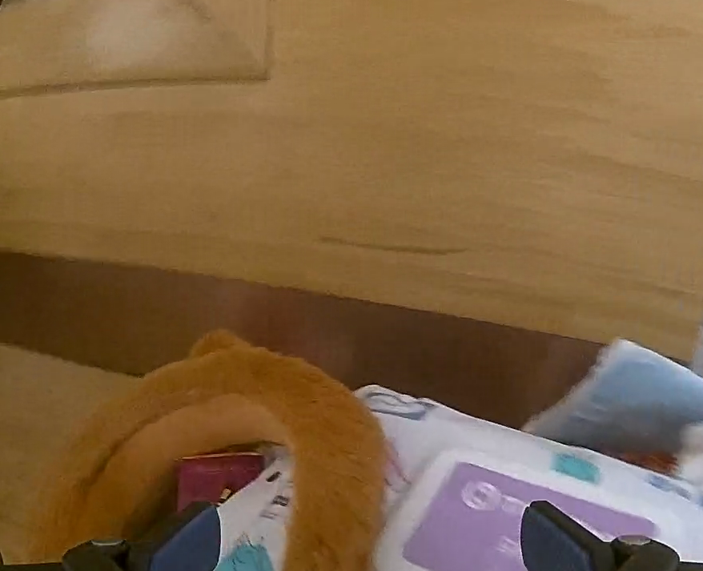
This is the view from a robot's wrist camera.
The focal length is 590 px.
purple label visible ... Yes
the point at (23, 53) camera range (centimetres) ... 33.1
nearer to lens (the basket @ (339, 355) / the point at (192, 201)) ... Not found
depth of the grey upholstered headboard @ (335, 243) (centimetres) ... Not in view
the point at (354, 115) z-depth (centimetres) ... 29.8
